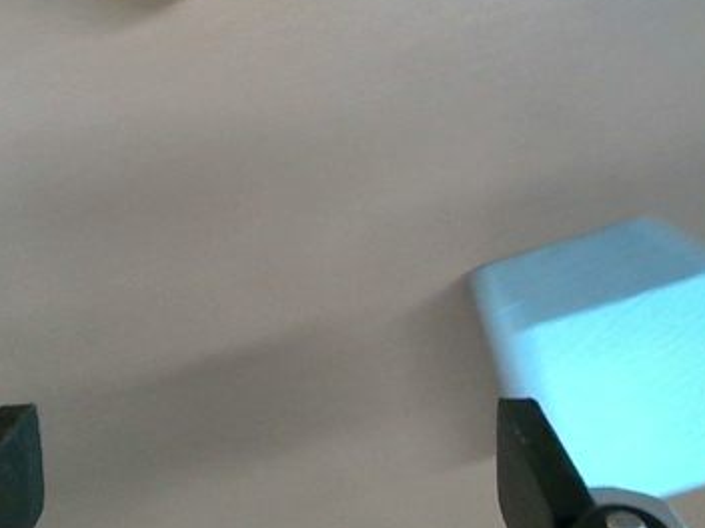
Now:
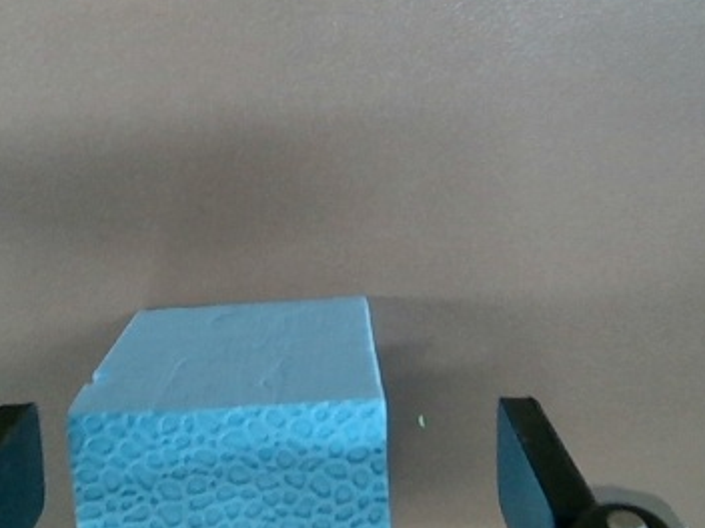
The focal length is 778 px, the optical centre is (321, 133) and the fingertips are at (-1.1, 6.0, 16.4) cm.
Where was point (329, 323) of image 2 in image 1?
[629, 239]
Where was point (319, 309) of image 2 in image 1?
[616, 232]
